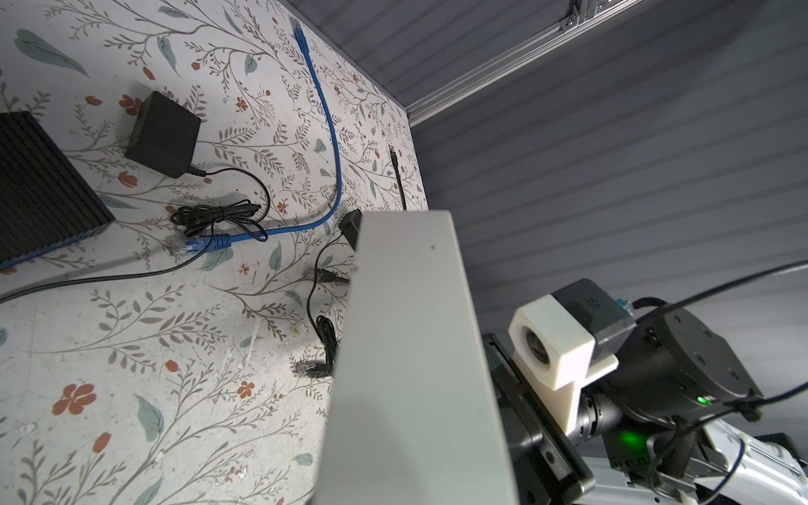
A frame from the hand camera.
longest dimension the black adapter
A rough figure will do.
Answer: 2 in
